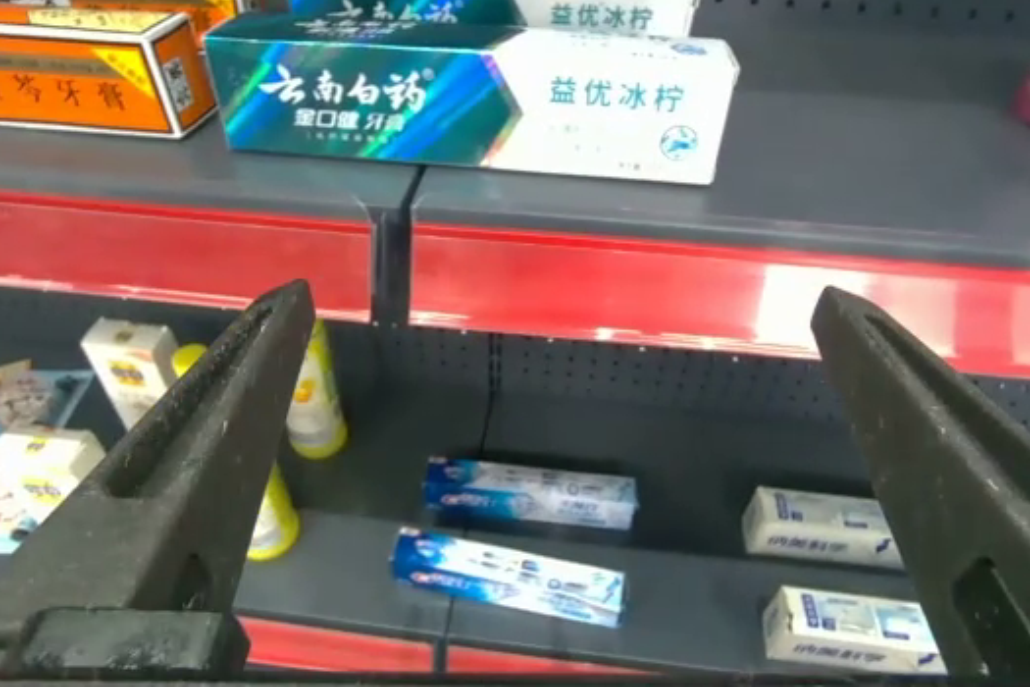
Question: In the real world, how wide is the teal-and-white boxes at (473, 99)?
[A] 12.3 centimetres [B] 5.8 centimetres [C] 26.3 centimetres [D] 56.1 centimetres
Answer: B

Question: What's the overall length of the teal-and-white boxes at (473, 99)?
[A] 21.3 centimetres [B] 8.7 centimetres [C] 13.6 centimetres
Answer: A

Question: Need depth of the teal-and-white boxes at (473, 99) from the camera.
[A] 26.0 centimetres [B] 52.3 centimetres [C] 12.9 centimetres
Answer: A

